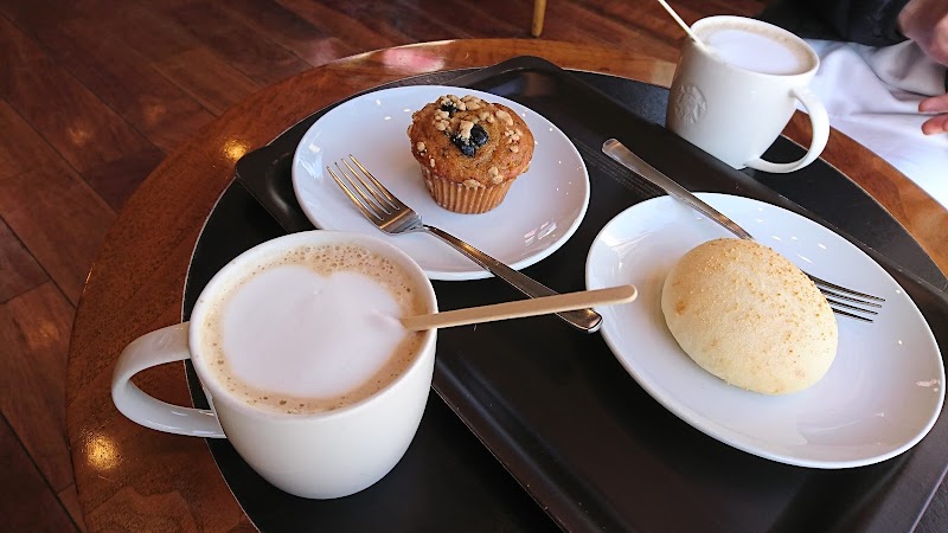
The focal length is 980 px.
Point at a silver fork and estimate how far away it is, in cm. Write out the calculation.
Position in the image: (680, 193)
Edge pixels: (604, 143), (877, 314)
Span in pixels = √((877 - 604)² + (314 - 143)²) = 322 px
Actual span ≈ 17.0 cm
Distance = focal length · actual span / span in pixels = 980 · 17.0 / 322 = 51.7 cm
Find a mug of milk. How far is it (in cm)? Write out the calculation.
Position in the image: (301, 361)
Edge pixels: (114, 402), (434, 333)
Span in pixels = √((434 - 114)² + (402 - 333)²) = 327 px
Actual span ≈ 13.2 cm
Distance = focal length · actual span / span in pixels = 980 · 13.2 / 327 = 39.6 cm
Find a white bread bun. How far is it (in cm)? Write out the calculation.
Position in the image: (749, 316)
Edge pixels: (673, 268), (828, 367)
Span in pixels = √((828 - 673)² + (367 - 268)²) = 184 px
Actual span ≈ 8.8 cm
Distance = focal length · actual span / span in pixels = 980 · 8.8 / 184 = 46.9 cm
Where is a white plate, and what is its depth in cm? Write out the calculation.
Position in the image: (397, 168)
Edge pixels: (298, 149), (582, 218)
Span in pixels = √((582 - 298)² + (218 - 149)²) = 292 px
Actual span ≈ 17.2 cm
Distance = focal length · actual span / span in pixels = 980 · 17.2 / 292 = 57.7 cm
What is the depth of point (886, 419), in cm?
45.8
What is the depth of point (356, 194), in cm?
55.3
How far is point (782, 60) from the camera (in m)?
0.609
